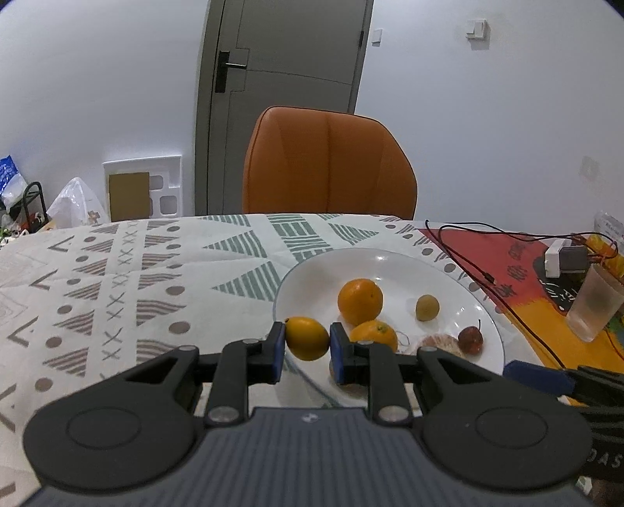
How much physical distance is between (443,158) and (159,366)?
1150mm

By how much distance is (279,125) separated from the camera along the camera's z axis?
0.587 meters

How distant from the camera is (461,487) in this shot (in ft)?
0.112

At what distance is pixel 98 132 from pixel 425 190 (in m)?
1.633

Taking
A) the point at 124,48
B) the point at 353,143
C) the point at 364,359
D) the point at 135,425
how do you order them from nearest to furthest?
the point at 135,425 < the point at 364,359 < the point at 353,143 < the point at 124,48

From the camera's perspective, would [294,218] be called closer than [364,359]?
No

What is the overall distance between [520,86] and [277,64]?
1166 mm

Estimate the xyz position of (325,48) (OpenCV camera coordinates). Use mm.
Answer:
(89, -1159, 1278)

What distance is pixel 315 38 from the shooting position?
1.229m

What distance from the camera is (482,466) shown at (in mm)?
37

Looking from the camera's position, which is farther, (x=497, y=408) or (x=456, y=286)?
(x=456, y=286)

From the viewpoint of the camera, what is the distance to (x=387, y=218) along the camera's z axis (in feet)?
1.610

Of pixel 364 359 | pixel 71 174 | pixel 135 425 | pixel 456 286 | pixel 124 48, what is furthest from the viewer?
pixel 71 174

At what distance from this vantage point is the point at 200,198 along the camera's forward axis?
5.006 feet

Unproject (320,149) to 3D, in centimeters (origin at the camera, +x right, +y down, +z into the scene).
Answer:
(2.6, -26.7, 66.7)

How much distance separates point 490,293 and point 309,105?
1.443 m

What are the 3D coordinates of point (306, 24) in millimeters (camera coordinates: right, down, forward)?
(-15, -1260, 1171)

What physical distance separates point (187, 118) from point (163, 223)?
1.209 meters

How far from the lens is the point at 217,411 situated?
0.060 meters

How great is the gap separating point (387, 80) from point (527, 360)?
1.421 metres

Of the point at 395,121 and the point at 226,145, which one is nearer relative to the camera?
the point at 395,121

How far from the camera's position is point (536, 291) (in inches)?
14.97

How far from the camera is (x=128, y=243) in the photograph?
0.316m
